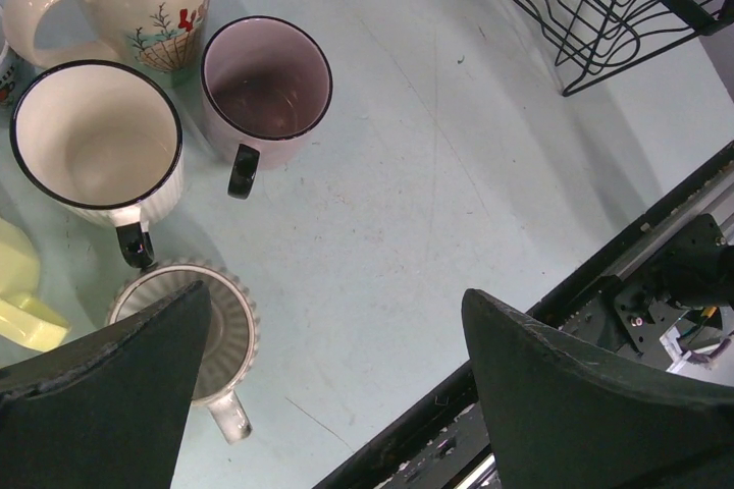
Counting only the direction the gripper points, the black-handled white cup @ column 94, row 131 is ahead of the jaw tips by 18 centimeters.
The gap between the jaw tips and the mauve cup @ column 265, row 68 is about 26 centimeters.
The black-handled white cup @ column 94, row 131 lies to the gripper's left.
